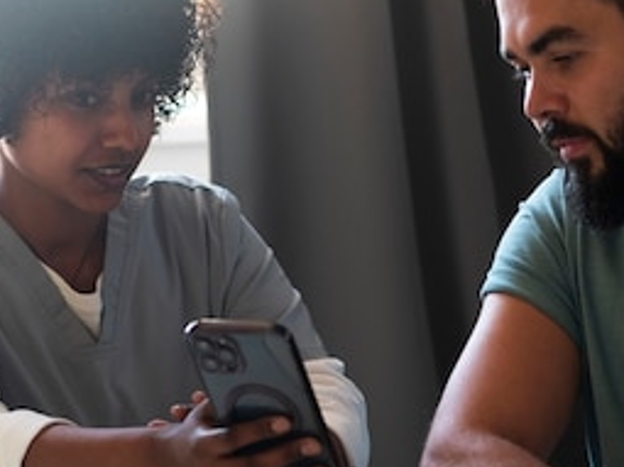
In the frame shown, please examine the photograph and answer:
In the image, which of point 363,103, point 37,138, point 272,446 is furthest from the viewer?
point 363,103

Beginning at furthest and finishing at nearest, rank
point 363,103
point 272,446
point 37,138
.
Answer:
1. point 363,103
2. point 37,138
3. point 272,446

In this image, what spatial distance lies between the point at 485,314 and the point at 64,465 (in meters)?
0.39

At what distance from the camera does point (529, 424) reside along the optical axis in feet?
5.33

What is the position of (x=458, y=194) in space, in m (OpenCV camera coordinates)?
(0.21, -0.06, 2.80)

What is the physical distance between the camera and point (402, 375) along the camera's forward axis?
2.80 metres

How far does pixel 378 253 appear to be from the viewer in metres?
2.75

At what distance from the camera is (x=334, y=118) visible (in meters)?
2.72

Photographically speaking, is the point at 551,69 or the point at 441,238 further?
the point at 441,238

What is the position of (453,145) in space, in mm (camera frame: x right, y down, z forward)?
(204, -127, 2791)

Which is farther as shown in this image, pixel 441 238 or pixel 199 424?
pixel 441 238

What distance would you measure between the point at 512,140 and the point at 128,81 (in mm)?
1028

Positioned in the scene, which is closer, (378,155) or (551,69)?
(551,69)

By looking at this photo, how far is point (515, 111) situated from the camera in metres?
2.84

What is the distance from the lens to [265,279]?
6.56ft

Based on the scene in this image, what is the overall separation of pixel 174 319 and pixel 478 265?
0.96m

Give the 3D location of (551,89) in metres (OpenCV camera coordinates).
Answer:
(0.21, -0.13, 1.70)

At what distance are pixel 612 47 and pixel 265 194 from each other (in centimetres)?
110

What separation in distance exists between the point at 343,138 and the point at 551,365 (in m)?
1.11

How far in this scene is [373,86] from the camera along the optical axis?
8.94 feet

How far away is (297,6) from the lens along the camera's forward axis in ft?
8.87

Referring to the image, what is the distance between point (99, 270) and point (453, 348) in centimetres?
102

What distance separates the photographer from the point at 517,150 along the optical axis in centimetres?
285
